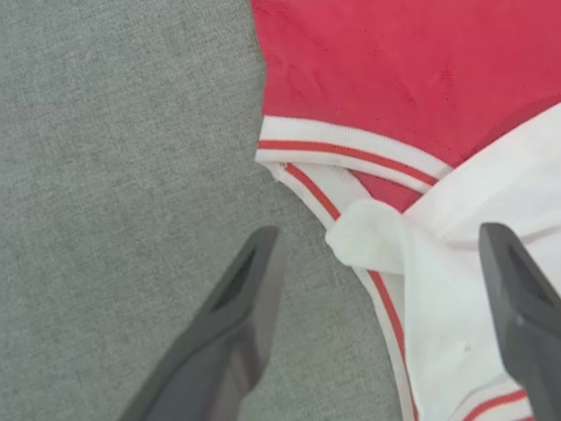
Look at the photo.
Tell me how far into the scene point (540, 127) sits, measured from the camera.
17.4 centimetres

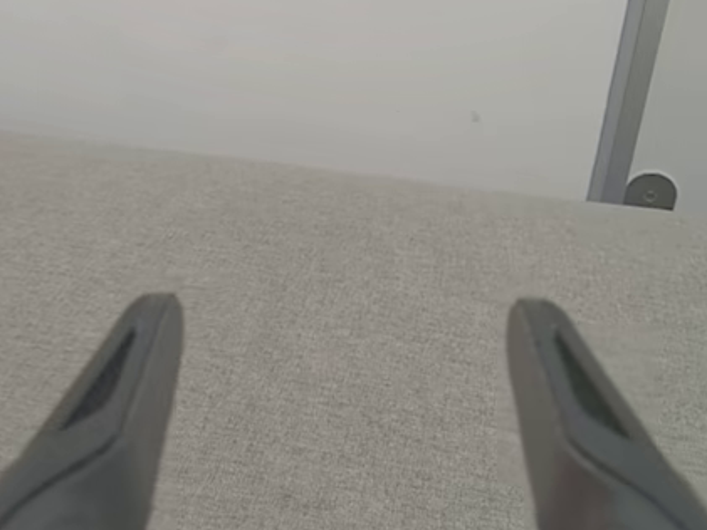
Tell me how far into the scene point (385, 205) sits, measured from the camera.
43.2 centimetres

